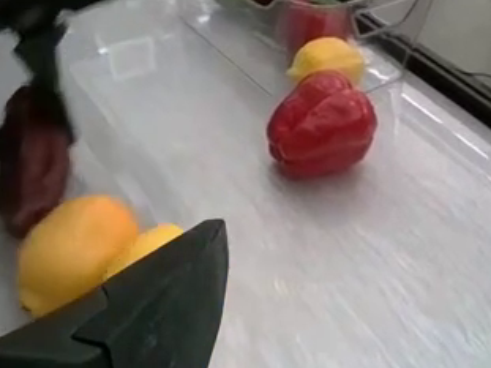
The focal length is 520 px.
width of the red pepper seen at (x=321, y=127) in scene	3.2 inches.
